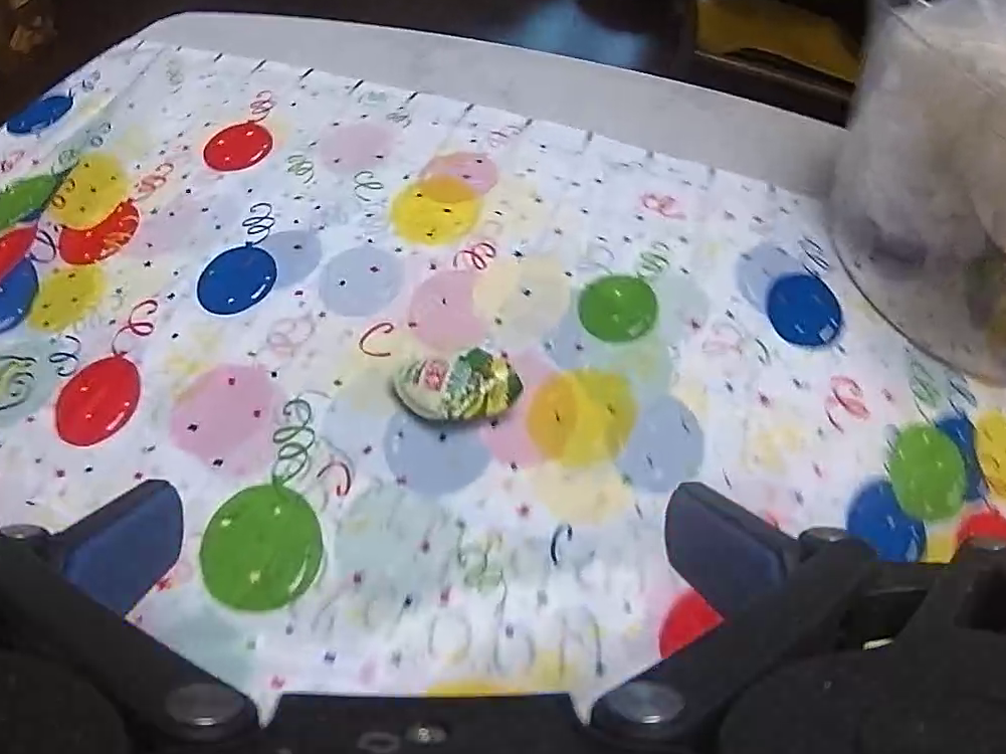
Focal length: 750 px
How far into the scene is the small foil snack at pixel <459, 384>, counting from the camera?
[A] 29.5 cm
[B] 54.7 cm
A
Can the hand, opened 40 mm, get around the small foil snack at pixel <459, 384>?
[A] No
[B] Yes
B
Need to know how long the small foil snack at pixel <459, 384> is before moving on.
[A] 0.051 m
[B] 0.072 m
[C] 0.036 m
A
